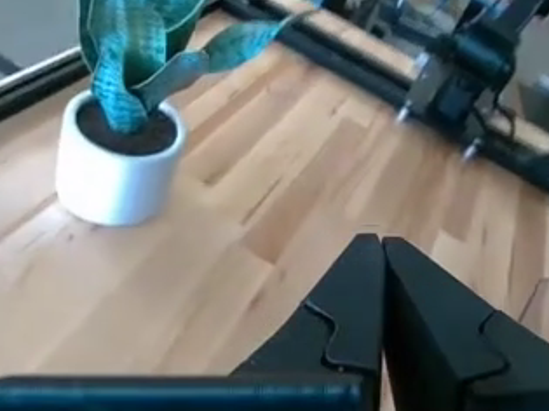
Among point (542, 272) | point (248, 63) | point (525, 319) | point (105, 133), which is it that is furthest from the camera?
point (248, 63)

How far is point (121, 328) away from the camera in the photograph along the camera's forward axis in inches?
16.82

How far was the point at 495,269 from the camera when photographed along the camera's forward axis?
0.600m

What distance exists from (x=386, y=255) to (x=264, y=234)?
439 millimetres

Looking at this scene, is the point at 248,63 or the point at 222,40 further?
the point at 248,63

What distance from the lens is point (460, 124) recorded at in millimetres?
770

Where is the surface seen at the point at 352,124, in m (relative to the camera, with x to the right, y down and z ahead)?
(0.102, -0.104, 0.713)

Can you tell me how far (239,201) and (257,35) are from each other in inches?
7.01

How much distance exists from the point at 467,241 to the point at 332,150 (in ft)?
0.614

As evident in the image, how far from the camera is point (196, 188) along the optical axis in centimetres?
55.0

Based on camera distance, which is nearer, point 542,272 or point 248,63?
point 542,272

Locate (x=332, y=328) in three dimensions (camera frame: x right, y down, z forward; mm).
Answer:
(7, 15, 70)

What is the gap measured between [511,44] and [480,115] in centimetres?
11.8

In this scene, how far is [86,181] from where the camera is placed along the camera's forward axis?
459mm

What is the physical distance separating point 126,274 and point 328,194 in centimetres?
23.3

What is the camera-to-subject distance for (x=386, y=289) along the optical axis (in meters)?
0.086

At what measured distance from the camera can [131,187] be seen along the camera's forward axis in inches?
18.11

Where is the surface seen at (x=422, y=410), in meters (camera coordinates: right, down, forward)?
(0.020, 0.028, 0.077)

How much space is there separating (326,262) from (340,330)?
466mm

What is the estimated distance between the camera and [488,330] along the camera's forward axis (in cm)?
6.8

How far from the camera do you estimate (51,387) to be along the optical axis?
39 millimetres

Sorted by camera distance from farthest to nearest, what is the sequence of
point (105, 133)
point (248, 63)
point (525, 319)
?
point (248, 63)
point (525, 319)
point (105, 133)

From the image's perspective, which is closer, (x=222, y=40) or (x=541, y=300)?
(x=222, y=40)
